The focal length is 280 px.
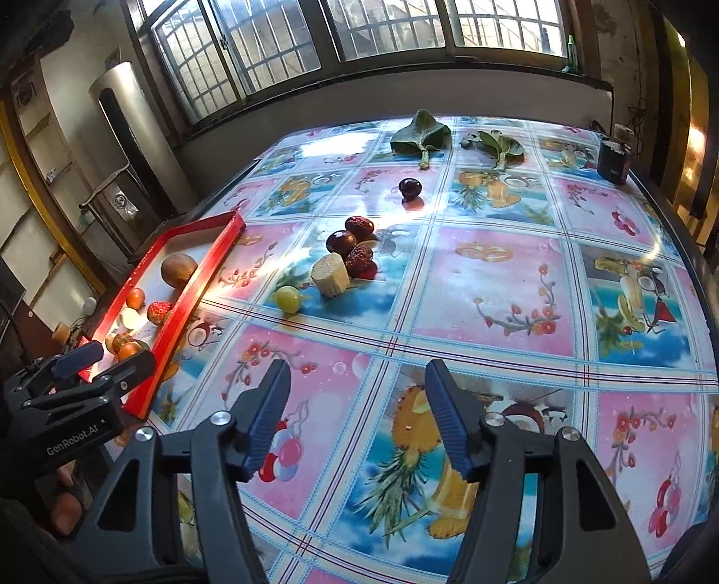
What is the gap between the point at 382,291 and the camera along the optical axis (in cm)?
22.3

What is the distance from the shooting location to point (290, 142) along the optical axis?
23.14 inches

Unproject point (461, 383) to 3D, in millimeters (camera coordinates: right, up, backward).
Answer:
(65, -54, -157)

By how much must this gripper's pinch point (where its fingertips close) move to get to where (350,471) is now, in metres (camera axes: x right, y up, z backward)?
(-0.005, -0.066, -0.008)

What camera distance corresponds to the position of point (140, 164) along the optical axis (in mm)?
1239

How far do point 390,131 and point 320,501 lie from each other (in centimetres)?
55.3

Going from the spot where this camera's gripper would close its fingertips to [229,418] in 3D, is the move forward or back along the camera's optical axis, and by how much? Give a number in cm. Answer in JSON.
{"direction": "back", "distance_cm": 5.7}

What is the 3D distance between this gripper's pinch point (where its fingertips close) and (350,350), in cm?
6.5

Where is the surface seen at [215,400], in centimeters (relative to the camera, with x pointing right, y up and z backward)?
(-11.3, -8.4, -19.1)

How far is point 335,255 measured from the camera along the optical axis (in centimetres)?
23.1

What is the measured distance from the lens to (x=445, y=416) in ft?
0.279

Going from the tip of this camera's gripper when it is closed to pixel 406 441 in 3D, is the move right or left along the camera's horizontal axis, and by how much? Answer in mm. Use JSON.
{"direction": "right", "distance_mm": 28}

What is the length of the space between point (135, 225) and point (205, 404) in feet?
5.608

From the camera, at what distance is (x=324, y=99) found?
1.094 m

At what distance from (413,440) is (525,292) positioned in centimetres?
13.7

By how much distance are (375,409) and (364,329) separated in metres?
0.063

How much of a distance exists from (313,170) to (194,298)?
0.299 metres

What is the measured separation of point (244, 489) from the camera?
0.138 metres

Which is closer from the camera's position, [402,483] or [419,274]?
[402,483]

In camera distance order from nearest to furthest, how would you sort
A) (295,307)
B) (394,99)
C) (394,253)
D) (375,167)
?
(295,307) → (394,253) → (375,167) → (394,99)

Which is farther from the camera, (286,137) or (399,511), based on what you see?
(286,137)

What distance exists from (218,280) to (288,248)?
0.095 meters

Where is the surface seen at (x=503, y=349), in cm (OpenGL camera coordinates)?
(9.7, -3.6, -16.2)

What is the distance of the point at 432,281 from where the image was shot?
0.709 feet

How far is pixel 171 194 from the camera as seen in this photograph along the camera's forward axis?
4.917 feet

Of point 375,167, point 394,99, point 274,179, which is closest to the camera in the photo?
point 375,167

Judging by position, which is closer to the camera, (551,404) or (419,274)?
(551,404)
